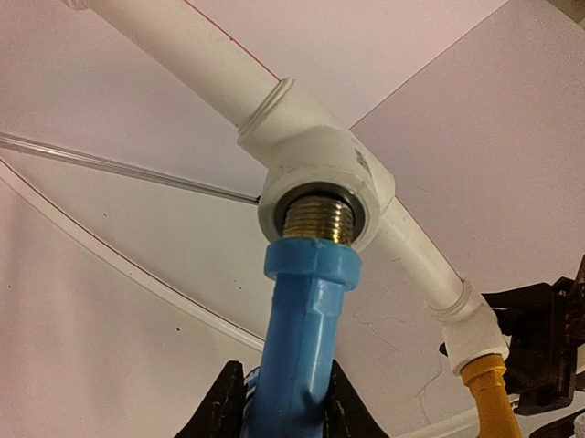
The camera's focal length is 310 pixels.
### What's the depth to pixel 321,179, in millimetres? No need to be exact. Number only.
86

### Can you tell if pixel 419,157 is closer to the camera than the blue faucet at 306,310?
No.

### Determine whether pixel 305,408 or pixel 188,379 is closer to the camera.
pixel 305,408

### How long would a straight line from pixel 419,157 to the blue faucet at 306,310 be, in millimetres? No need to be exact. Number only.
676

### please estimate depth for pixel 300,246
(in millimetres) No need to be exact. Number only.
77

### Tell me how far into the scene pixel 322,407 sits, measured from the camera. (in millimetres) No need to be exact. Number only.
67

